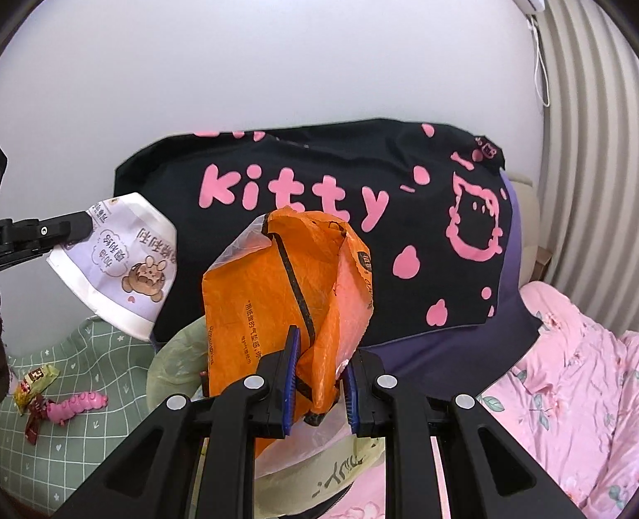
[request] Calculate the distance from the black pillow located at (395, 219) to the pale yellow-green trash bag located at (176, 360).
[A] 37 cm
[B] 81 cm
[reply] A
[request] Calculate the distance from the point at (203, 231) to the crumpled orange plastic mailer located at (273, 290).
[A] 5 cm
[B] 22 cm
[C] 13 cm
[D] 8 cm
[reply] B
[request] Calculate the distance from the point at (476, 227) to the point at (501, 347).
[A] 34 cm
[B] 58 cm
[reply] A
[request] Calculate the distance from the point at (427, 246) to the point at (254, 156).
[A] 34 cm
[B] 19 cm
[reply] A
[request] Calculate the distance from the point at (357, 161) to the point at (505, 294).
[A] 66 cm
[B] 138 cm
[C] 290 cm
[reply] A
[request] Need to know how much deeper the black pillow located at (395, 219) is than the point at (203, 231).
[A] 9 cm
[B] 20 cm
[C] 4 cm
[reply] A
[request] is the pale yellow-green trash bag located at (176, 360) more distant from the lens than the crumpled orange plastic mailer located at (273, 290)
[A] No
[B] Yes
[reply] B
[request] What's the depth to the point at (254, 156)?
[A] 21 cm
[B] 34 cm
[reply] B
